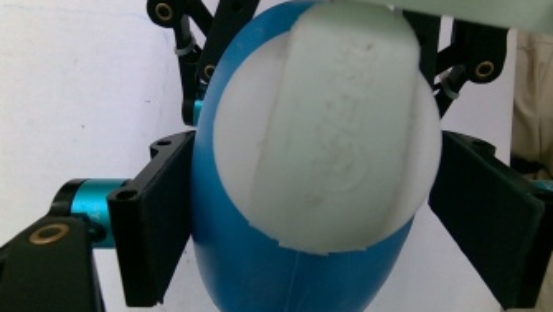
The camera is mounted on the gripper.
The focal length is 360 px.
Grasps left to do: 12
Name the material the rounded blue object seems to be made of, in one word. Plastic
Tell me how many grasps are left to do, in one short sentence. There are 12 grasps left to do.
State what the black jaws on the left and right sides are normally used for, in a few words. Gripping and holding objects
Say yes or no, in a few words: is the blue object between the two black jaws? Yes, it's between them.
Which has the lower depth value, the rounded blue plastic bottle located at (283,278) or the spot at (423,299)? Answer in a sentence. Of the rounded blue plastic bottle located at (283,278) and the spot at (423,299), the lower depth value goes to the rounded blue plastic bottle located at (283,278).
